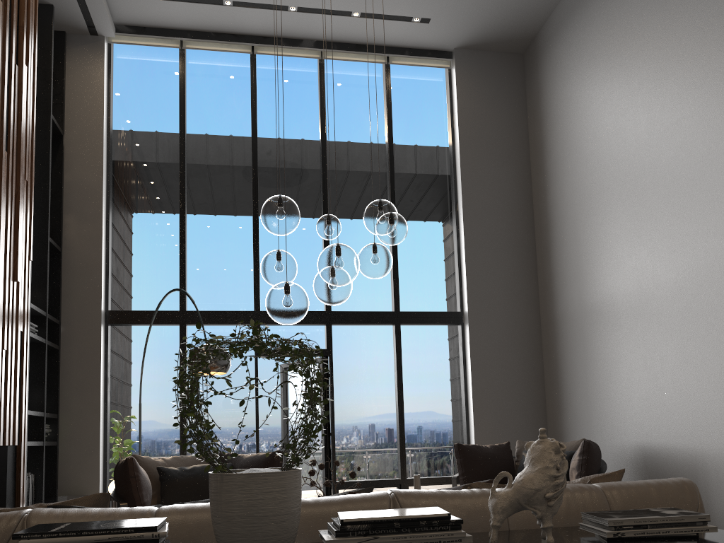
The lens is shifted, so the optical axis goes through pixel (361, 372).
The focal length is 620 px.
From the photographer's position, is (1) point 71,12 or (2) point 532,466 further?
(1) point 71,12

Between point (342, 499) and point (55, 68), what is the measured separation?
741cm

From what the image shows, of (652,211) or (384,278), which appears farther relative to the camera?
(384,278)

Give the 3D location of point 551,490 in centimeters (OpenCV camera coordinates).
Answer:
(46, 29, 151)

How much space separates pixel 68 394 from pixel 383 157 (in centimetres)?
476

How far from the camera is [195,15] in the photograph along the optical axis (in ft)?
23.8

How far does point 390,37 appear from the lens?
7756mm

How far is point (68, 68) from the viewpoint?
7.14m

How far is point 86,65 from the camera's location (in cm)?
717

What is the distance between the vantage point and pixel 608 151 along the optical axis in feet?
20.6

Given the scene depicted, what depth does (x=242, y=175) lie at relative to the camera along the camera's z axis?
7.62m

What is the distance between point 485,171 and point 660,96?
104 inches

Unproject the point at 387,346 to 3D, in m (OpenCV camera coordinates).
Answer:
(0.31, -0.33, 7.71)

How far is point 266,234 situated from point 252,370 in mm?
1685

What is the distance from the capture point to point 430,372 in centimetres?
776

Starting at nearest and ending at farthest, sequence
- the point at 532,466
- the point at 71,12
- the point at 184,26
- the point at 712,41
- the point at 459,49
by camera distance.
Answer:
the point at 532,466 → the point at 712,41 → the point at 71,12 → the point at 184,26 → the point at 459,49

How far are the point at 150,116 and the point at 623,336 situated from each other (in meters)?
6.00

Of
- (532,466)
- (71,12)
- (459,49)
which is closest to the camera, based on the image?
(532,466)

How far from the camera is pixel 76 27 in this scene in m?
7.09

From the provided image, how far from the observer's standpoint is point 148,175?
743 centimetres

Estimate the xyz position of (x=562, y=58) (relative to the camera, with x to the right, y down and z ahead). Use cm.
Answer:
(232, -364, 718)

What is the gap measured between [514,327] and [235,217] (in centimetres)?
371

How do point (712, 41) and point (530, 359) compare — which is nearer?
point (712, 41)
